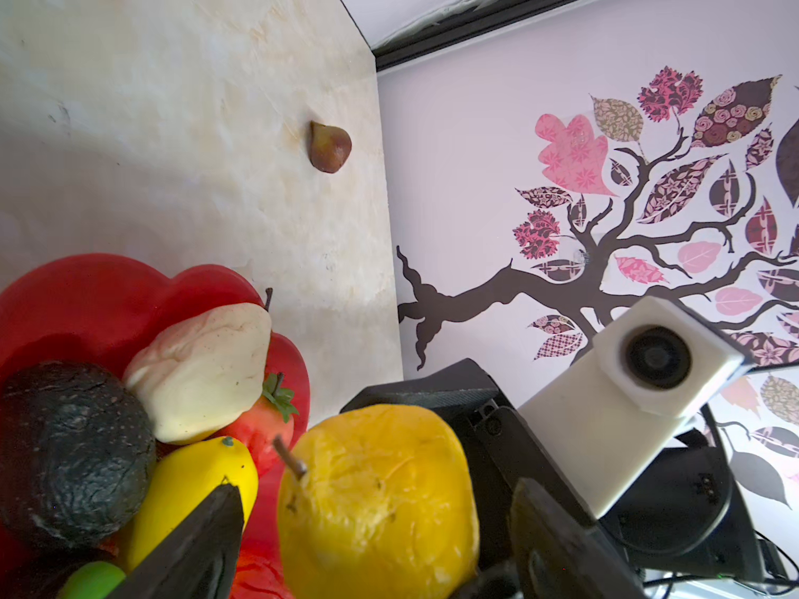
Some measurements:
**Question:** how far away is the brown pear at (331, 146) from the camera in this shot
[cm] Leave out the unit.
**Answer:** 41.7

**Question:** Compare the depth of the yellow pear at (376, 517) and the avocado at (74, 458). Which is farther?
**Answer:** avocado

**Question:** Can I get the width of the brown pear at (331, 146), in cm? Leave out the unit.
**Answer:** 4.9

